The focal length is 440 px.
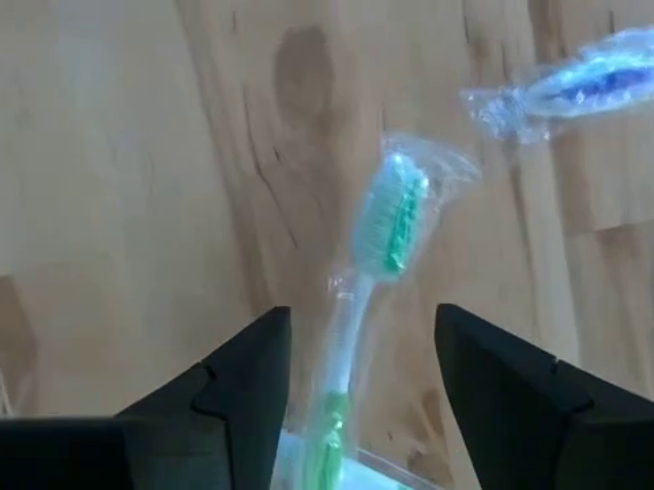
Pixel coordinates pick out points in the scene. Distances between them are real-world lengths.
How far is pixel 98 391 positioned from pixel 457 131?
0.127 metres

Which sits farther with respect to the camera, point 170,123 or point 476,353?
point 170,123

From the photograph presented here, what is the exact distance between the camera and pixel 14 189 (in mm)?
125

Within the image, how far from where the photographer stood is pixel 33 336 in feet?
0.421

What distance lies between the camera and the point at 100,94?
12.2 cm

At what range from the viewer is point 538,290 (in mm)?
123

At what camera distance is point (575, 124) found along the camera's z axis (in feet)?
0.392

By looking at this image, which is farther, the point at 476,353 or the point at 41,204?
the point at 41,204

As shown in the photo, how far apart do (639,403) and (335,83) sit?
0.321ft

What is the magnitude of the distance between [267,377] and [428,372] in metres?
0.064

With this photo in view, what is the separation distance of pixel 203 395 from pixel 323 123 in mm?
82

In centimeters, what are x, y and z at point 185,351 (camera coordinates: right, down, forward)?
(-4.1, 3.1, 12.8)

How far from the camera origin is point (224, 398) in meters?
0.062

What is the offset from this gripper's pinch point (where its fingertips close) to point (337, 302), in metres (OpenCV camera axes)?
(-0.008, -0.002, 0.016)

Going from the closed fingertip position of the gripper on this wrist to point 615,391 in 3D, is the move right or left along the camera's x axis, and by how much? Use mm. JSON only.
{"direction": "right", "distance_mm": 30}

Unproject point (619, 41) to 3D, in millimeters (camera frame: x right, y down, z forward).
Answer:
(79, -55, 117)

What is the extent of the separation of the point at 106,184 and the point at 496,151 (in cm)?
10.9

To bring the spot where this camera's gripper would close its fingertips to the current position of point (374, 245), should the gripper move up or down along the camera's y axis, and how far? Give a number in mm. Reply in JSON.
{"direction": "up", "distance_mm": 18}

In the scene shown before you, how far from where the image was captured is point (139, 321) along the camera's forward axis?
12.7cm

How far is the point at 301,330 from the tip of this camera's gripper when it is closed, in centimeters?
2.6

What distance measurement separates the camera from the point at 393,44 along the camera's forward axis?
119mm

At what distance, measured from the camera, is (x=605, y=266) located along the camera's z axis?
12.2 cm

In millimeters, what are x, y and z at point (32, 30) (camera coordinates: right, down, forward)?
(-82, -59, 121)

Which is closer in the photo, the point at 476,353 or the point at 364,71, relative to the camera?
the point at 476,353
